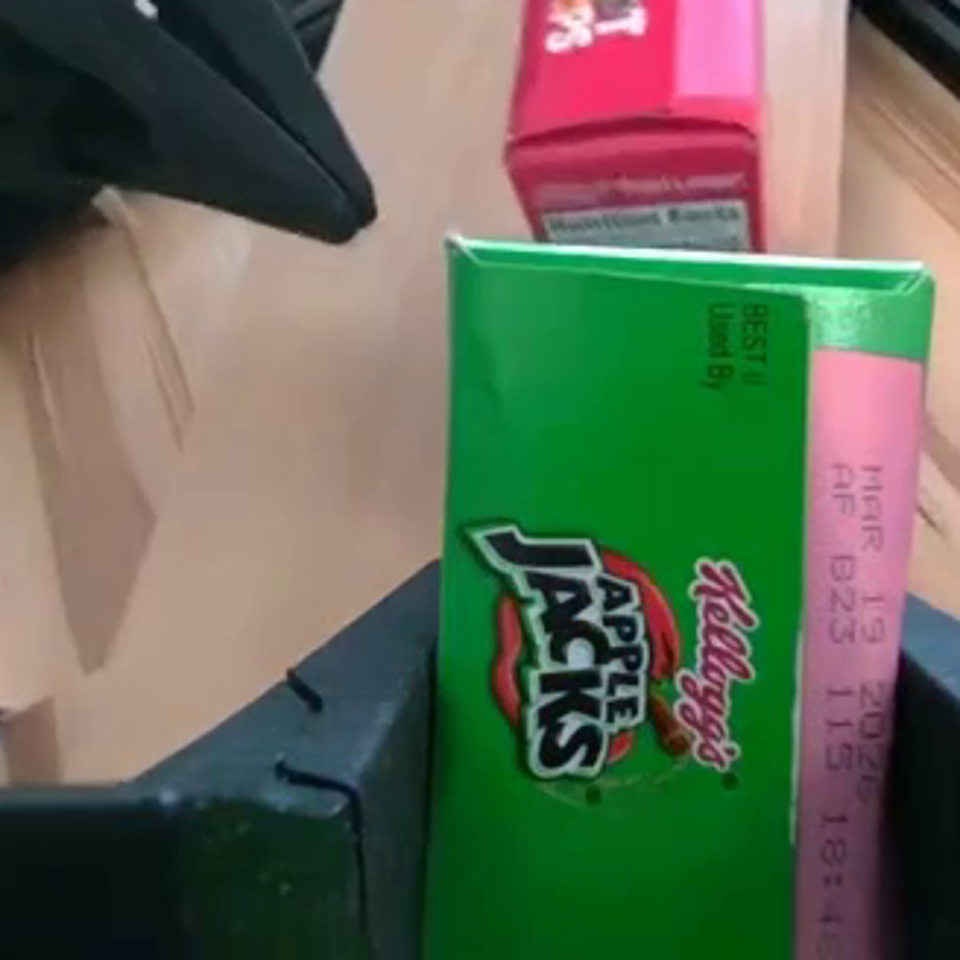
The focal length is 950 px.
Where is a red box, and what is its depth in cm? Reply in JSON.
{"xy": [633, 136], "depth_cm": 15.5}
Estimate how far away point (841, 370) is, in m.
0.079
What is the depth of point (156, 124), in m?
0.158
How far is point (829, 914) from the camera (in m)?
0.078
